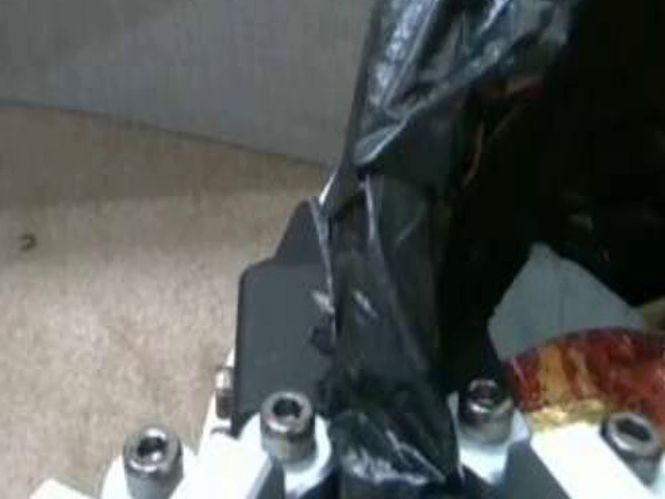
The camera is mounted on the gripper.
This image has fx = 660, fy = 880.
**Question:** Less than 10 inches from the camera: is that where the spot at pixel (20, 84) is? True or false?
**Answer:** False.

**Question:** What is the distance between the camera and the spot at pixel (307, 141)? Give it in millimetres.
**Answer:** 607 millimetres.

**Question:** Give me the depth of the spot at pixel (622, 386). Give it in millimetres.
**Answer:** 194 millimetres.

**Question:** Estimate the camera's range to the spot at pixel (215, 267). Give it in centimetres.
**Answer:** 55.6 centimetres.

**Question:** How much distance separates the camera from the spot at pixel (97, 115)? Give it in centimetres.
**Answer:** 65.2 centimetres.

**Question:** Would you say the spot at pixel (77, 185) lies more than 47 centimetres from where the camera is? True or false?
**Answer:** True.

